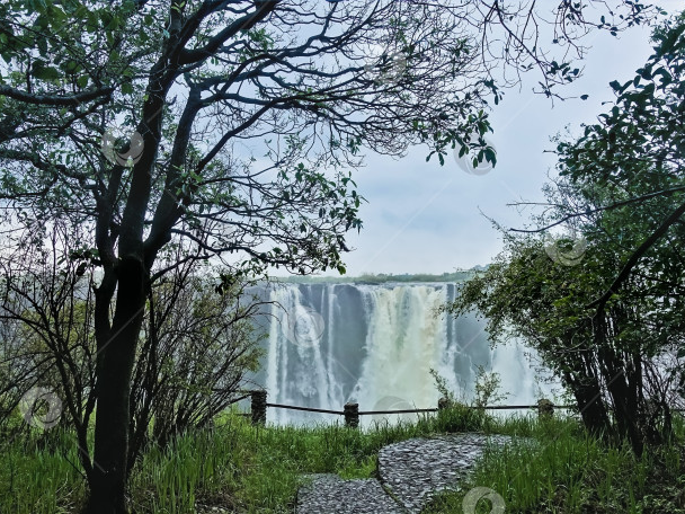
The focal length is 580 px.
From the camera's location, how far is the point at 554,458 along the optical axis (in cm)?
511

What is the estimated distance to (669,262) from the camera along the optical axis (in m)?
3.87

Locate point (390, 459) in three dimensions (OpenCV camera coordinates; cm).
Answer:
(60, 251, 719)

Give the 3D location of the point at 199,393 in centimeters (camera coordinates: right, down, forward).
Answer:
(-157, 152, 650)

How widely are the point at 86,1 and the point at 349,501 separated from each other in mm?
4896

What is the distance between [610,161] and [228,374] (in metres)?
5.07

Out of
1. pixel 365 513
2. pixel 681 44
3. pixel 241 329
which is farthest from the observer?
pixel 241 329

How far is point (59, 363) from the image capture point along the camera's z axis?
14.2 ft

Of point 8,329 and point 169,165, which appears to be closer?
point 169,165

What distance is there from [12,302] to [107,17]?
4059 mm

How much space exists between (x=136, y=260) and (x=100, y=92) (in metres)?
1.71

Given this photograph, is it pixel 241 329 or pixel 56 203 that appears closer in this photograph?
pixel 56 203

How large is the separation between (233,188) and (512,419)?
579 cm

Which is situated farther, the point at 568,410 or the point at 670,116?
the point at 568,410

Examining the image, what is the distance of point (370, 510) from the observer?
554cm

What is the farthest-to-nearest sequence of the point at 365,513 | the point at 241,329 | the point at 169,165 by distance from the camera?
1. the point at 241,329
2. the point at 365,513
3. the point at 169,165

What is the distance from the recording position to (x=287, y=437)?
868 centimetres

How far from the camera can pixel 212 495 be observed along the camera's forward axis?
551 cm

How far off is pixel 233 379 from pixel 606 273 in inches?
174

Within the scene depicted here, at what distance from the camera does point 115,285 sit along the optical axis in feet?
16.1

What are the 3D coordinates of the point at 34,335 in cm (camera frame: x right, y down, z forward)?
(-394, 100, 761)

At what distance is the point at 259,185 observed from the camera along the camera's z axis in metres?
4.91

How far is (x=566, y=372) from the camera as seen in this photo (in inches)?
254
